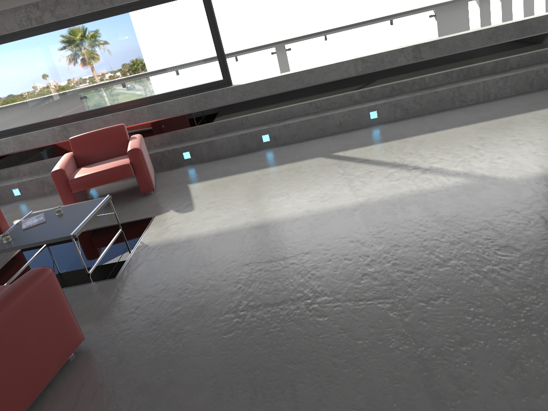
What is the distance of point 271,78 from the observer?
730 centimetres

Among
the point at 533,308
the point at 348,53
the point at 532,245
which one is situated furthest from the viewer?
the point at 348,53

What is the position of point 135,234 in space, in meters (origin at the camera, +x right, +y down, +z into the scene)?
(-1.52, 0.31, 5.22)

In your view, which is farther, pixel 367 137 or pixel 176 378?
pixel 367 137

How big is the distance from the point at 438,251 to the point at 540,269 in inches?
26.7

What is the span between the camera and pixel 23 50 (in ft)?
24.2

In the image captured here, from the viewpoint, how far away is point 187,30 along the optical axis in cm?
723

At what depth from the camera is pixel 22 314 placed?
288 cm

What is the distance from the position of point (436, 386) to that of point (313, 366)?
0.67 m

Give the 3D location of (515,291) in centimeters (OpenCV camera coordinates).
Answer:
(148, 53, 290)

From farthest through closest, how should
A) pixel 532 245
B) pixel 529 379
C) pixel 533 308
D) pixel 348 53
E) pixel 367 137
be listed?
pixel 348 53 → pixel 367 137 → pixel 532 245 → pixel 533 308 → pixel 529 379

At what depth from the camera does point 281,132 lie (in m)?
7.22

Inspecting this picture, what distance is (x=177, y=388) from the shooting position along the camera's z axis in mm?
2787

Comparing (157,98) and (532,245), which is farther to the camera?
(157,98)

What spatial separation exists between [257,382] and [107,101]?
6221 mm

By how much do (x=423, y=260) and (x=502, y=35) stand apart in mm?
5129

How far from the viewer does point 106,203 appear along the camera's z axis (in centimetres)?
512

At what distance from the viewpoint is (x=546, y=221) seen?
3563mm

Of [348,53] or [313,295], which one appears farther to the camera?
[348,53]

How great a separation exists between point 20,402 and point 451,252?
2981 millimetres

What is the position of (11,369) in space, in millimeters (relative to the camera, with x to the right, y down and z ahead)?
(-1524, 952, 2755)

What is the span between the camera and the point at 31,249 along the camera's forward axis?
5.52 m

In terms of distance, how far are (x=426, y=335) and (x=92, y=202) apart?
3.87 m
